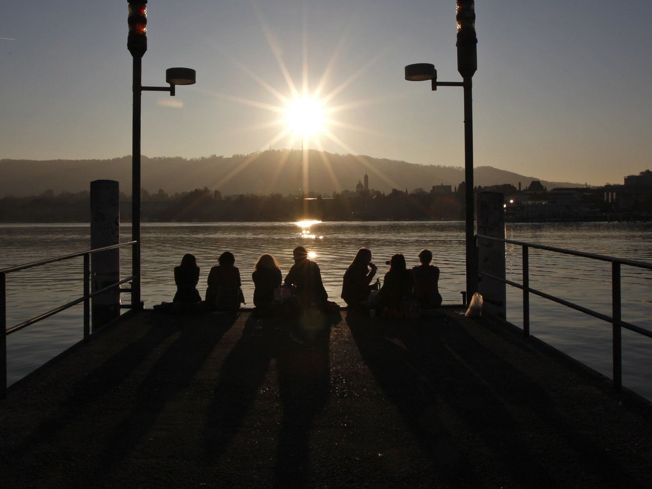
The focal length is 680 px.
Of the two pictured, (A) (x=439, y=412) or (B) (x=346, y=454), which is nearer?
(B) (x=346, y=454)

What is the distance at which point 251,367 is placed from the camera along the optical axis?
20.4 feet

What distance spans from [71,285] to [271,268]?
17.9 m

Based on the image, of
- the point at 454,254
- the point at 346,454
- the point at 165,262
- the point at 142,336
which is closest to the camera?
the point at 346,454

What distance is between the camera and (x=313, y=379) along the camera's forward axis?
5721mm

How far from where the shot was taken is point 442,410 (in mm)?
4790

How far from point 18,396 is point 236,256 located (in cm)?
3713

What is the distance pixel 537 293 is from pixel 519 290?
18062mm

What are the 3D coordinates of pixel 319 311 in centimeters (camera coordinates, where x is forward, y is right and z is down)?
(978, -10, 96)

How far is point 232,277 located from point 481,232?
12.0 ft

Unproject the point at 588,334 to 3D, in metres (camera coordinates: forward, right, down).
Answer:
(14.73, 5.66, 1.94)

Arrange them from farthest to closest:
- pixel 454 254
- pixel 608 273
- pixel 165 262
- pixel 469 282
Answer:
pixel 454 254
pixel 165 262
pixel 608 273
pixel 469 282

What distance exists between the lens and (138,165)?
9.95 meters

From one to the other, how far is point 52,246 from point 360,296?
5530 cm

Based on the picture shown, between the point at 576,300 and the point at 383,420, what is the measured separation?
18.8m

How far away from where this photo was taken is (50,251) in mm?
48571

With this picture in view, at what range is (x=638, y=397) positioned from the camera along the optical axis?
16.6 feet

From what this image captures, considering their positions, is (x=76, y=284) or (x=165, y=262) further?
(x=165, y=262)

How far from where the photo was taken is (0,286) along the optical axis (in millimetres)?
5193

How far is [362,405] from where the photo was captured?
4.92m

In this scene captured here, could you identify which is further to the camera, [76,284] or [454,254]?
[454,254]

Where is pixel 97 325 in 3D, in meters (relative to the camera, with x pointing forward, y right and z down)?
(9.37, -3.18, 1.13)

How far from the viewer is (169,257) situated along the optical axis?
42.7m
